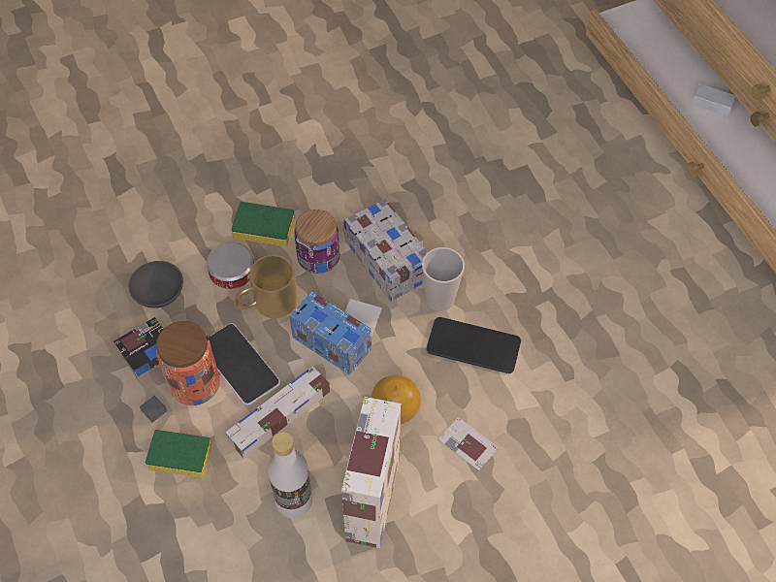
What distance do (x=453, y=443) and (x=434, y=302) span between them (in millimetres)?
262

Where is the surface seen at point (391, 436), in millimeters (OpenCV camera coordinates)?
(5, 211, 1507)

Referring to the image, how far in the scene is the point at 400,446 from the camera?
5.703 feet

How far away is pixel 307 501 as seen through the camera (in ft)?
5.394

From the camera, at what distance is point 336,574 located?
162.3 cm

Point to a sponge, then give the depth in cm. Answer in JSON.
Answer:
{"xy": [178, 453], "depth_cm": 169.8}

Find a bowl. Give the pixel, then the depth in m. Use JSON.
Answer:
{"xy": [155, 284], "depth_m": 1.901}

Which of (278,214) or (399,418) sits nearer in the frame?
(399,418)

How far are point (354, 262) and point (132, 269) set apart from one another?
1.345 ft

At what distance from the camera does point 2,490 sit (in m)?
1.693

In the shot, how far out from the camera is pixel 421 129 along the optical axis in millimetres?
2108

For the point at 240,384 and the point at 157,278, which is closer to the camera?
the point at 240,384

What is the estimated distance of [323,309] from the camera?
1.791m

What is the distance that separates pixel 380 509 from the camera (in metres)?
1.511

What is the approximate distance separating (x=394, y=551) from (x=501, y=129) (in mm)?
899

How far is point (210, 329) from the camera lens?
185.6 cm

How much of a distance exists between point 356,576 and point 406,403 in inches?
11.24

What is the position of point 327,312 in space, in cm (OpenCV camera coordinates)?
(-10.4, 3.7, 178.8)

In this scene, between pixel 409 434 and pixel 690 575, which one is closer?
pixel 690 575
